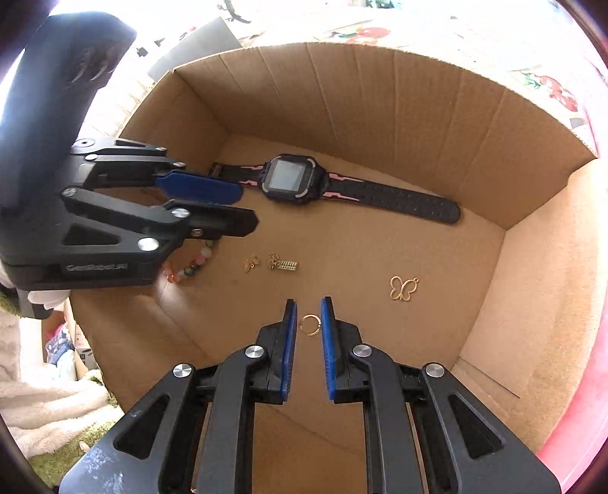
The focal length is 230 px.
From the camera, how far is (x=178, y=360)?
14.9 cm

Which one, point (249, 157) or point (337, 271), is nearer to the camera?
point (337, 271)

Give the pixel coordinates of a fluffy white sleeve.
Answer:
(49, 399)

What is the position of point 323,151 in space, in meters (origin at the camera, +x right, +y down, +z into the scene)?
(0.011, -0.085, 0.188)

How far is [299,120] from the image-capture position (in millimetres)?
157

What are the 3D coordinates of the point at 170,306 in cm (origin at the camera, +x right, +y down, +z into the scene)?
(-14.5, 5.8, 20.6)

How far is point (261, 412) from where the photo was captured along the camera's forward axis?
0.473 feet

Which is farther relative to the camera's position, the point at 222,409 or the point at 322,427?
the point at 322,427

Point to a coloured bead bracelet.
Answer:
(190, 268)

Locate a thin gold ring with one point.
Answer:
(310, 325)

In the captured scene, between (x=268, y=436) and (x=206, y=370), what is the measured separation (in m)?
0.100

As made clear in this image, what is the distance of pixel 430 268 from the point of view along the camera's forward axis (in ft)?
0.486

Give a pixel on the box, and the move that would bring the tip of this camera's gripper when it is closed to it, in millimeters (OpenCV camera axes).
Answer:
(380, 95), offset (35, -117, -31)

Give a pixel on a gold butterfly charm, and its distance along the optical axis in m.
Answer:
(404, 288), 0.151 m

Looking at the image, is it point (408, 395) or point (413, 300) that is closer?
point (408, 395)

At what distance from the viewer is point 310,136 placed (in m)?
0.175

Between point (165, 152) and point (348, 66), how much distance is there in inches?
4.98

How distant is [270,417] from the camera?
14.4 centimetres

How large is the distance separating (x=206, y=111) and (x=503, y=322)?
0.972 ft

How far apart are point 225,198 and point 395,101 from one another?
121mm

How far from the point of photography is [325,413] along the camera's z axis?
14.5 centimetres

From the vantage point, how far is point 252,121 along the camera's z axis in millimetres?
187
